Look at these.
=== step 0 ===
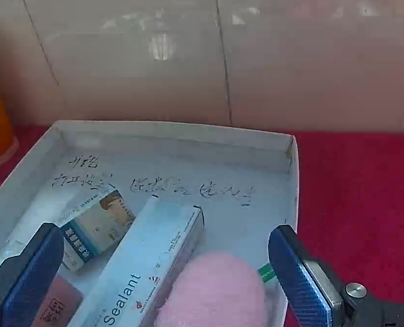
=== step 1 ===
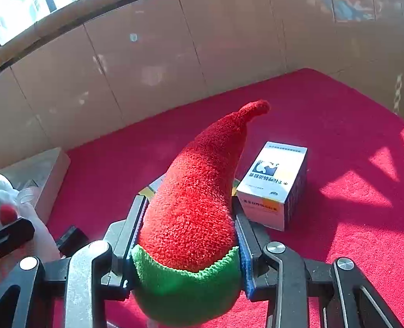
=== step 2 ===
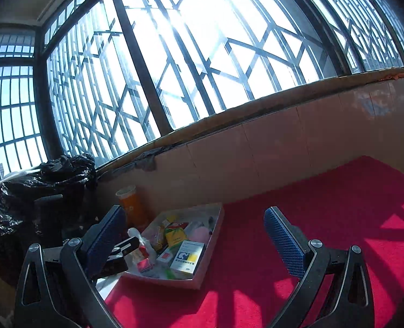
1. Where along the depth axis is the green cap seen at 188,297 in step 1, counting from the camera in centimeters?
Approximately 7.2 centimeters.
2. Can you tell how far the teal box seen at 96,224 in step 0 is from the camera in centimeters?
Around 21.1 centimeters.
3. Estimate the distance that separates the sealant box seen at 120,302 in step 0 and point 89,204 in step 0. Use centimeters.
Approximately 7.7 centimeters.
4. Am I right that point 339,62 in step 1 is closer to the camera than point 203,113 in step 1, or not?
No
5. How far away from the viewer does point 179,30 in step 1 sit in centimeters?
Roughly 42.4 centimeters from the viewpoint.
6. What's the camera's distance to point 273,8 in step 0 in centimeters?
Roughly 22.5 centimeters from the viewpoint.
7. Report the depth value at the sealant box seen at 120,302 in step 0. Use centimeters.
It's 16.6 centimeters away.
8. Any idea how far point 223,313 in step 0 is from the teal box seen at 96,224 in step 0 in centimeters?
Straight line: 11.6 centimeters.
